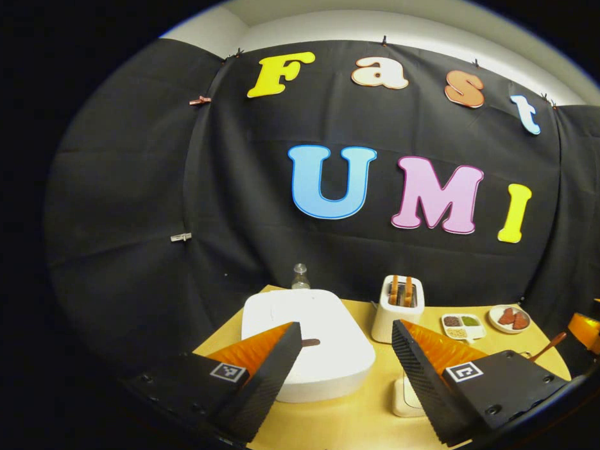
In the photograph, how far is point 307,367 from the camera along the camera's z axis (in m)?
0.247

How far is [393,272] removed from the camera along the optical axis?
2.358ft

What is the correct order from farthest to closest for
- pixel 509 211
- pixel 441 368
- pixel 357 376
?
pixel 509 211
pixel 357 376
pixel 441 368

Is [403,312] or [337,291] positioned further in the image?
[337,291]

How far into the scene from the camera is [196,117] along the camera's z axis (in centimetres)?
77.3

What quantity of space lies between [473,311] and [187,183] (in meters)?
1.358

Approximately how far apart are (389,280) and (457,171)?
1.741 ft

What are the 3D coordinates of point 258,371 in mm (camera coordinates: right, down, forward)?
(-26, 80, 76)

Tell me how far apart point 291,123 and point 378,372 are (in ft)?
3.257

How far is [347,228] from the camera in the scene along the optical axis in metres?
0.750

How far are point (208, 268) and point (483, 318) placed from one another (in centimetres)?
120.4

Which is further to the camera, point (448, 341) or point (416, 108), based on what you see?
point (416, 108)

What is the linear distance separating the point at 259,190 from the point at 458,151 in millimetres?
803

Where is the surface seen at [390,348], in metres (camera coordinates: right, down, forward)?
(0.236, 0.404, 0.442)

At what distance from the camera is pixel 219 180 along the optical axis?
849mm

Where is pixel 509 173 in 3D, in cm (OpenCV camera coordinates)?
(81.0, -25.7, 46.6)

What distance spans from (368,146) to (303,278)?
587mm

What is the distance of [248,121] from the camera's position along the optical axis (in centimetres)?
78.0

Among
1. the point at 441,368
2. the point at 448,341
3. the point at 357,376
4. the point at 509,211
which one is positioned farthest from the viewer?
the point at 509,211

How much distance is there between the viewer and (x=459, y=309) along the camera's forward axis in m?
0.554

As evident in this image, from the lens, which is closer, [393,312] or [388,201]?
[393,312]

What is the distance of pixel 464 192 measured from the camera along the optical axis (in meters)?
0.578

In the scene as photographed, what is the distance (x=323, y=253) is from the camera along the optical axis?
788 millimetres
